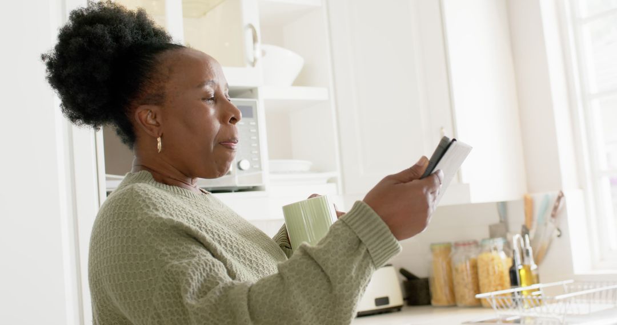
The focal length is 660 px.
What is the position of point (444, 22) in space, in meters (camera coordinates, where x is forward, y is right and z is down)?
(2.45, 0.51, -0.52)

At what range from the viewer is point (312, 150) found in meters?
2.58

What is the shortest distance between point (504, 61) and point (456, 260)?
0.84m

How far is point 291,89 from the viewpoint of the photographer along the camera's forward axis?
239cm

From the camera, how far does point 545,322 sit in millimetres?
2018

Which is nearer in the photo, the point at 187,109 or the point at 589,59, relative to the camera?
the point at 187,109

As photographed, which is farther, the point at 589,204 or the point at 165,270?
the point at 589,204

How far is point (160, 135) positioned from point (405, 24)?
5.54ft

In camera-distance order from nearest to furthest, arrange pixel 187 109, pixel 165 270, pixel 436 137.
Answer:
1. pixel 165 270
2. pixel 187 109
3. pixel 436 137

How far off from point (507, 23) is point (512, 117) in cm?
40

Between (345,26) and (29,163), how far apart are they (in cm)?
134

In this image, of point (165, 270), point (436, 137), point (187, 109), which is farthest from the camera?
point (436, 137)

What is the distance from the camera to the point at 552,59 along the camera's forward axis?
2654 mm

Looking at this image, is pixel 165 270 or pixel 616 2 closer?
pixel 165 270

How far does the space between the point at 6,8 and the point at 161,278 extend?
1111mm

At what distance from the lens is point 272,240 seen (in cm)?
103

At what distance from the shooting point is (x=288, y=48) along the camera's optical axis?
2730mm

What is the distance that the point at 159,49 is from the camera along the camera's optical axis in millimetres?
1002

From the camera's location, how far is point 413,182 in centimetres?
79

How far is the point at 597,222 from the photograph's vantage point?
2.62m

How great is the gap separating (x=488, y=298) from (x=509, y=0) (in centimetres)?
125

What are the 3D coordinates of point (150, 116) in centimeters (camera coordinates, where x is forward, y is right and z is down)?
(97, -23, -7)

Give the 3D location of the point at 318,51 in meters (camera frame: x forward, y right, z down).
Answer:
(2.53, 0.04, -0.42)
